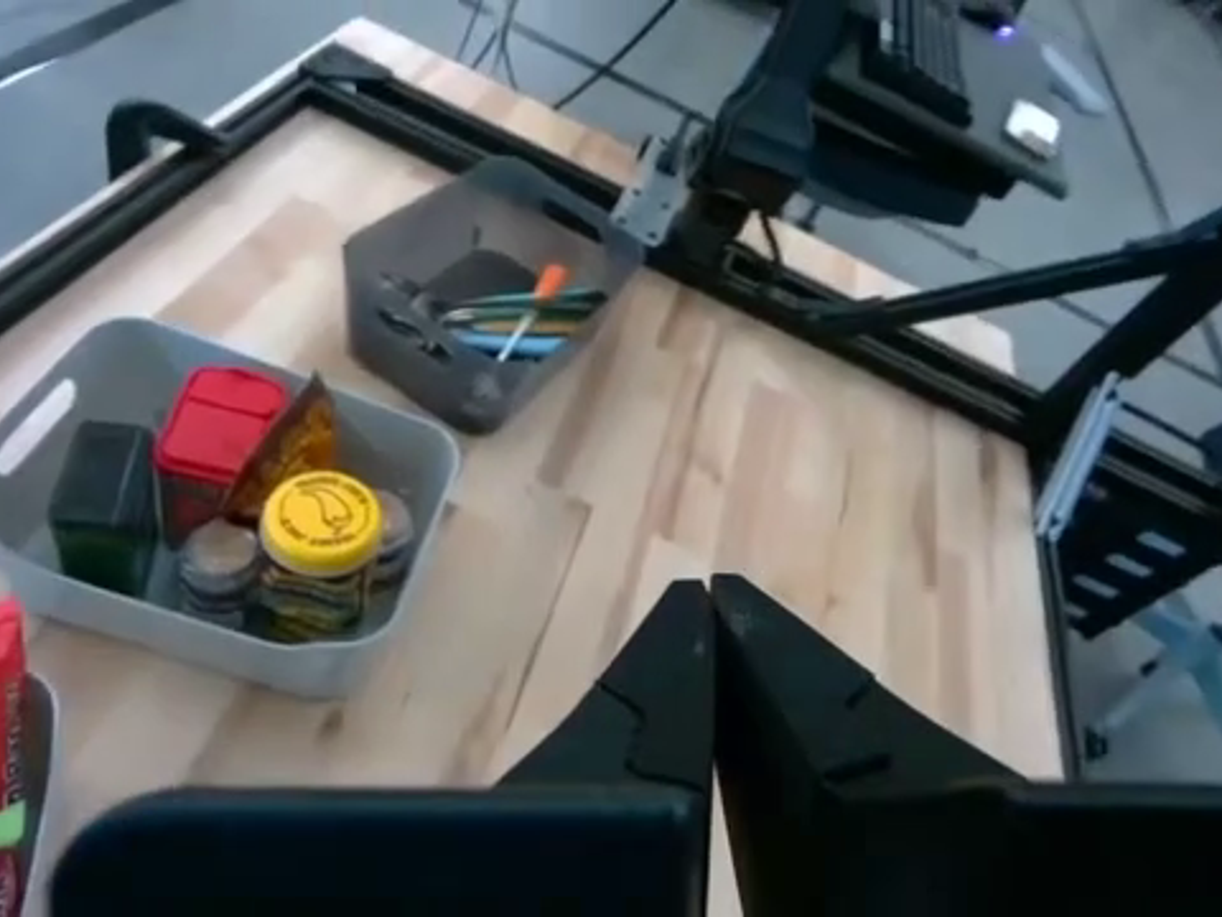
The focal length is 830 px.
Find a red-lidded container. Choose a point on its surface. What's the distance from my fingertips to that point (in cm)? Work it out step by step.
Where the fingertips would meet: at (704, 610), depth ≈ 11.0 cm
Red-lidded container: at (232, 398), depth ≈ 40.5 cm
Ahead = object depth − fingertip depth = 40.5 − 11.0 = 29.5 cm
Right of the fingertips ≈ -20.5 cm
Down from the fingertips ≈ -5.2 cm
Distance = √(ahead² + right² + down²) = √(29.5² + (-20.5)² + (-5.2)²) = 36.3 cm
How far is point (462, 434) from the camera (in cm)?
55.3
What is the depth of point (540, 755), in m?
0.062
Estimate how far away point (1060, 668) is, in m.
0.614
